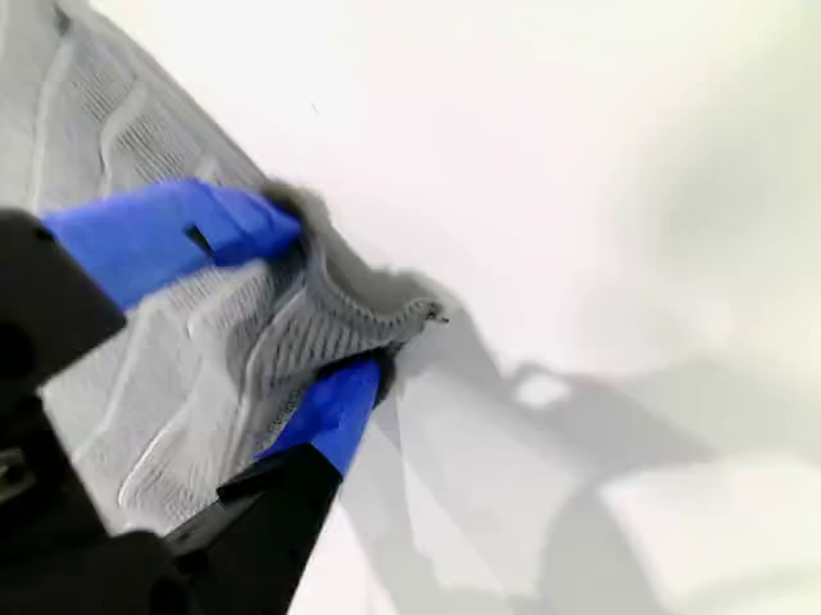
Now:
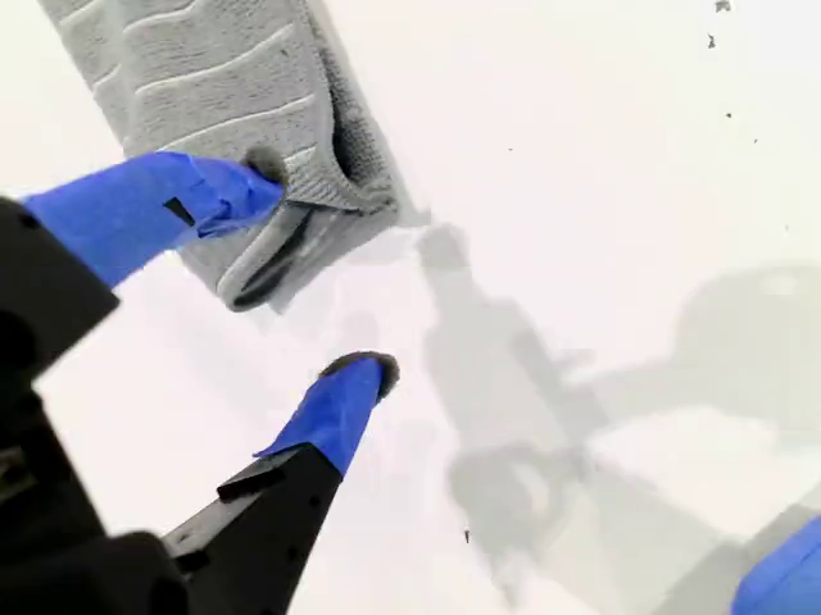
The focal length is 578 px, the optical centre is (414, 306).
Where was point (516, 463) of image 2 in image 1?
out of view
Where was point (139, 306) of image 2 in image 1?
out of view
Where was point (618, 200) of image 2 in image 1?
out of view
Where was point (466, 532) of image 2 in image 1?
out of view
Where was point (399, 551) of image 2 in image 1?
out of view
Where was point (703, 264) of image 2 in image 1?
out of view
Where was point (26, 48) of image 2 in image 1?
out of view
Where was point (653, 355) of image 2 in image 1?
out of view
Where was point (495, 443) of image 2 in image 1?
out of view
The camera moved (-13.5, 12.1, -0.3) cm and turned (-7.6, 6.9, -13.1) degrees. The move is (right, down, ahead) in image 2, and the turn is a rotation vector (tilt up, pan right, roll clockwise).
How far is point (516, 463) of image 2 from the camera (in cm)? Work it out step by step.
In image 1: out of view, so can't triangulate
Depth by eye ≈ 22.1 cm
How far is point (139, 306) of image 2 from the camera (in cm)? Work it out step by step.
In image 1: out of view, so can't triangulate
Depth by eye ≈ 27.4 cm
